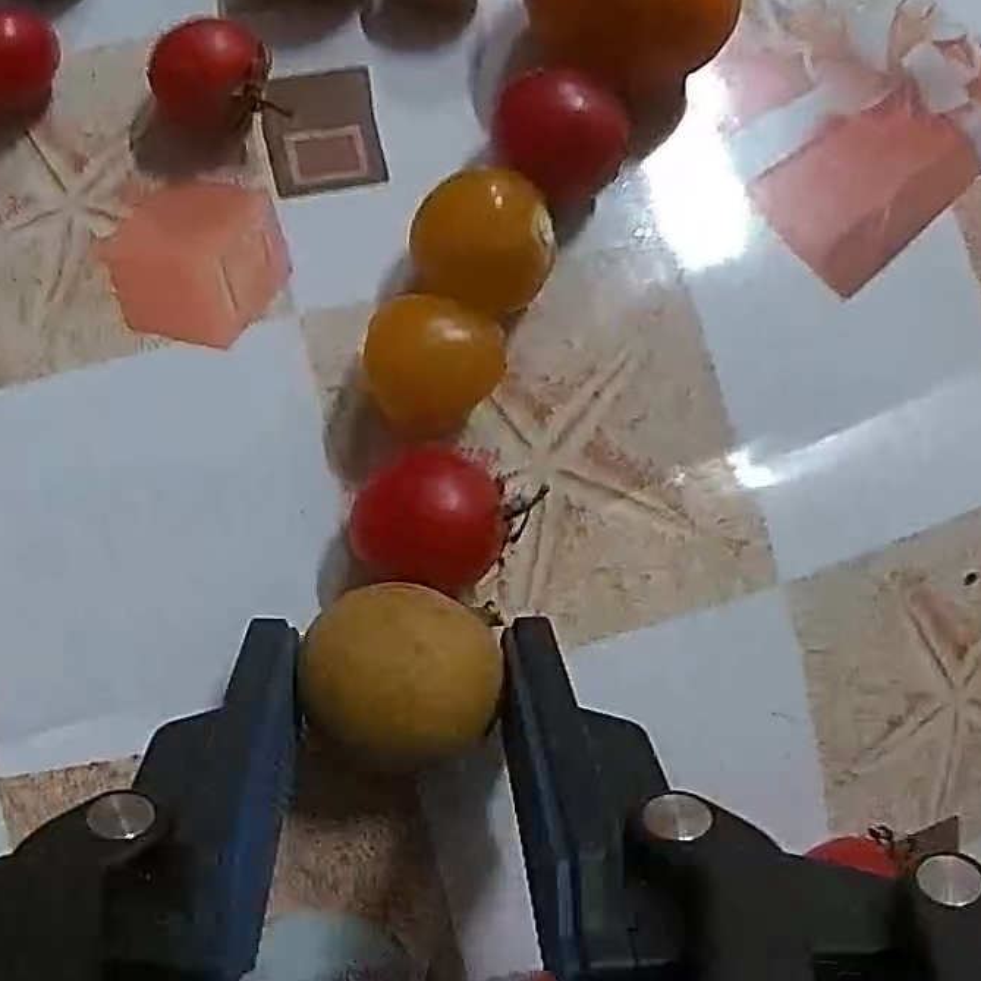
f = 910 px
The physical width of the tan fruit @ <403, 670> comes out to 2.5 cm.
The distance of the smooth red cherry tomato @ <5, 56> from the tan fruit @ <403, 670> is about 12.2 cm.
